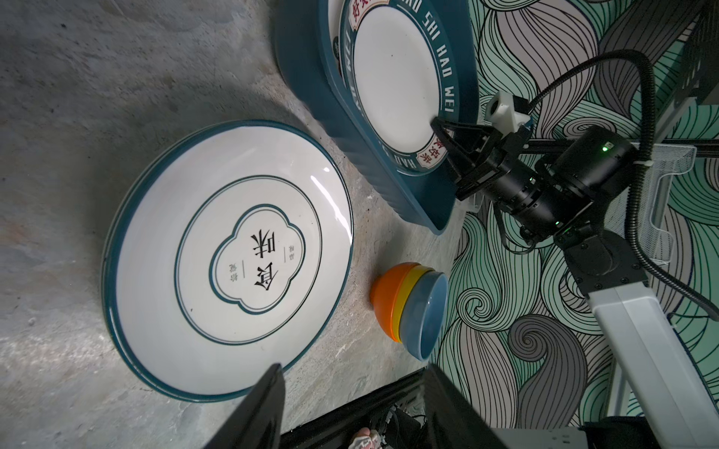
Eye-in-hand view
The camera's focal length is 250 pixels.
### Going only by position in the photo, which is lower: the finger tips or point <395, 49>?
The finger tips

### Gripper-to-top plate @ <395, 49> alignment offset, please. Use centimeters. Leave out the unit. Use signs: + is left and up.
-5.3, 13.3

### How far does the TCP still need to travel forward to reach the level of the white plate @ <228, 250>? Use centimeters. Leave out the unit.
10.2

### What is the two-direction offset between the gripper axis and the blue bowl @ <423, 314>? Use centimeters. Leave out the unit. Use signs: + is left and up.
-8.8, -13.6

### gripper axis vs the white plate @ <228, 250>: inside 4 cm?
Nope

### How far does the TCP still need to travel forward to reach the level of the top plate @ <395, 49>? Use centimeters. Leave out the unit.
28.7

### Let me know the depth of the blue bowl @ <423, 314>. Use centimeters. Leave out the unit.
30.9

